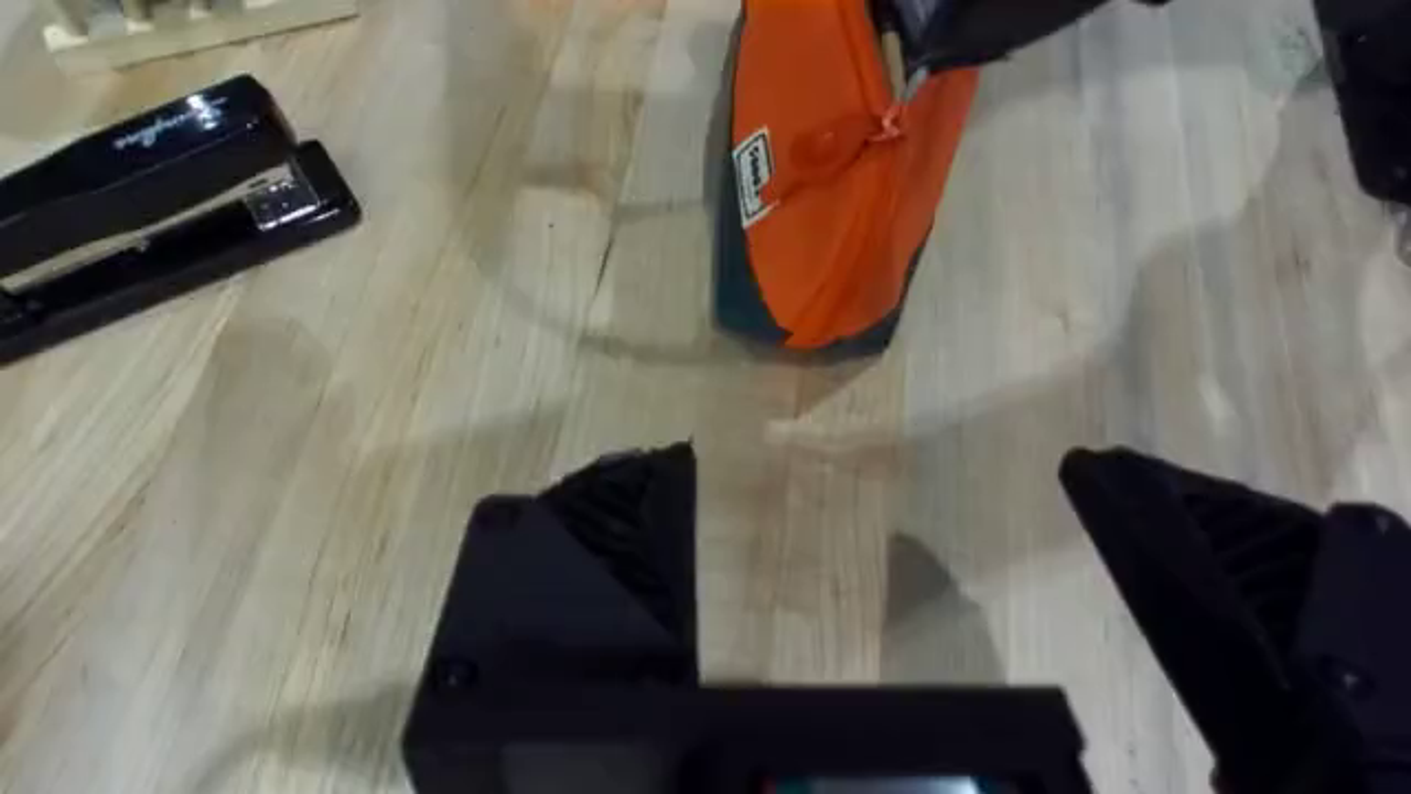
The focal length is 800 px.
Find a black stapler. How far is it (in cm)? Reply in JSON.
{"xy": [188, 195], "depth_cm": 28.8}
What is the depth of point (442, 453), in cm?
30.4
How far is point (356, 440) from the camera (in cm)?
30.2
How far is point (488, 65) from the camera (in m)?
0.384
